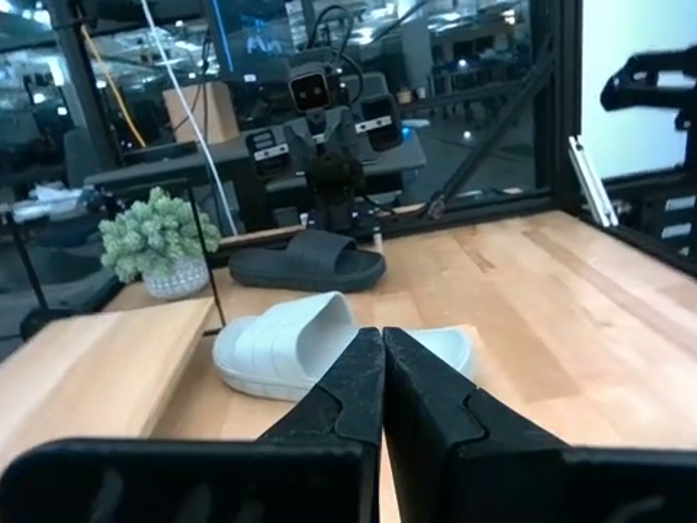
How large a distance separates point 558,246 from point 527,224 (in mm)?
113

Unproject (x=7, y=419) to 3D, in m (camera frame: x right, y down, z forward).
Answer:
(-0.270, 0.125, 0.360)

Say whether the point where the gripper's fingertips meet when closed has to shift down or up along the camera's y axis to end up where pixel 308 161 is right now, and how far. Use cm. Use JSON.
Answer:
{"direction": "up", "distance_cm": 14.1}

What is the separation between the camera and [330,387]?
7.3 cm

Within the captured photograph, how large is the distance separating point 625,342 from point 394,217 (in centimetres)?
46.4

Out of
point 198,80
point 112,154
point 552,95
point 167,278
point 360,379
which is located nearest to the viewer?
point 360,379

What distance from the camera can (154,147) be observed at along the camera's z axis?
1.214 m

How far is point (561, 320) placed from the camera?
465 mm

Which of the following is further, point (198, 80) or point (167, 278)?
point (198, 80)

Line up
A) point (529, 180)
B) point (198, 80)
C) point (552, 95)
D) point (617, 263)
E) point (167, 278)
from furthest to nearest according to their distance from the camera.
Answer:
point (198, 80), point (529, 180), point (552, 95), point (167, 278), point (617, 263)

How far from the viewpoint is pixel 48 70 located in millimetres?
3129

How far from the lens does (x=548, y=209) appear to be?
797 mm

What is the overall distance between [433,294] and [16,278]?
380.7 centimetres

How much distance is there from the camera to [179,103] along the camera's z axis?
1298 millimetres

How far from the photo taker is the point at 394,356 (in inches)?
3.36

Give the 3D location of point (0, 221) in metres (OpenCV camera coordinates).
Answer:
(-1.612, -0.185, 2.121)

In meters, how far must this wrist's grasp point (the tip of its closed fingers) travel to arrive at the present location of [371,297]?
0.477

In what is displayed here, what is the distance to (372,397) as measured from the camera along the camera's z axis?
0.228 ft

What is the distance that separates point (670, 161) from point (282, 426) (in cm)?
99.2

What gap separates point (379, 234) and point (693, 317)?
1.443 ft

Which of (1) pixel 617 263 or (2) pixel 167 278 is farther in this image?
(2) pixel 167 278

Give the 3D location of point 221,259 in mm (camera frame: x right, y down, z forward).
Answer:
(-212, -3, 778)

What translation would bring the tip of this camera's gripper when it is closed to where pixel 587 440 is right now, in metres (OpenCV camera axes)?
(0.152, 0.099, 0.204)

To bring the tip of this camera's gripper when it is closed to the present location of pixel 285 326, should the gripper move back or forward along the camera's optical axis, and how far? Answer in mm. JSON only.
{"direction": "forward", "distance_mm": 297}

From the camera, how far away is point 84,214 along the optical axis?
202.1 cm

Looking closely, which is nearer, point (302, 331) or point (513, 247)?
point (302, 331)

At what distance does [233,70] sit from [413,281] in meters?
0.825
